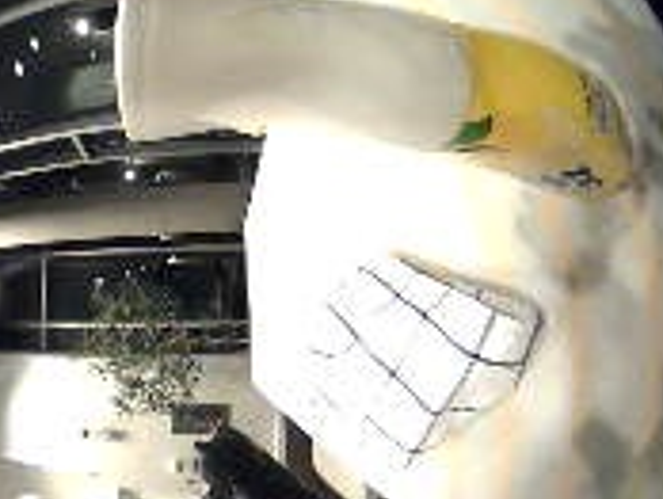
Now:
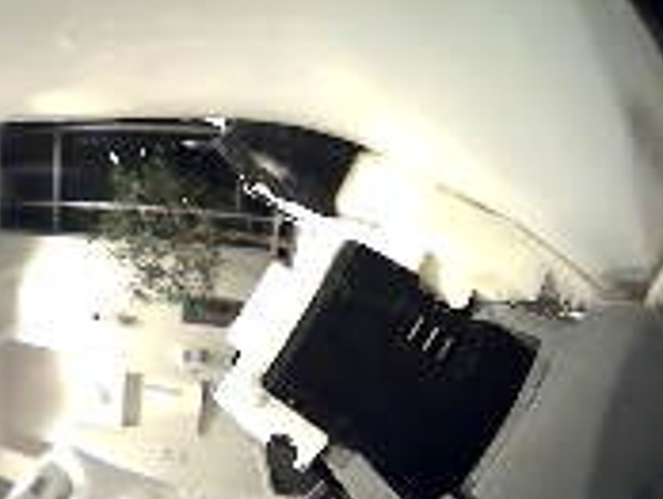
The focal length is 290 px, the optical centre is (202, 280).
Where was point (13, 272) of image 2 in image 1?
[3, 391]
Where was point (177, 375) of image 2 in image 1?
[171, 487]
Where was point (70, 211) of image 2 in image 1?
[57, 332]
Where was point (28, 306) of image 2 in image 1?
[18, 425]
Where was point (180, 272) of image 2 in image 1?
[165, 383]
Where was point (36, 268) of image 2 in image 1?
[25, 387]
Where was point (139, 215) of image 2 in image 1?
[121, 331]
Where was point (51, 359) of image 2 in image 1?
[43, 480]
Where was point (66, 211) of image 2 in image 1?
[53, 332]
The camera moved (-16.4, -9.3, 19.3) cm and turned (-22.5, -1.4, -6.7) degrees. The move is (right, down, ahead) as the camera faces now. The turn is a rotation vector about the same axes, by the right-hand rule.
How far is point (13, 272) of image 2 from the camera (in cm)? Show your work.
In image 1: (3, 391)
Lens distortion: too large to triangulate
Depth ≈ 320.1 cm
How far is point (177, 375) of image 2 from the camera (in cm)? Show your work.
In image 1: (171, 487)
Lens distortion: too large to triangulate
Depth ≈ 330.9 cm
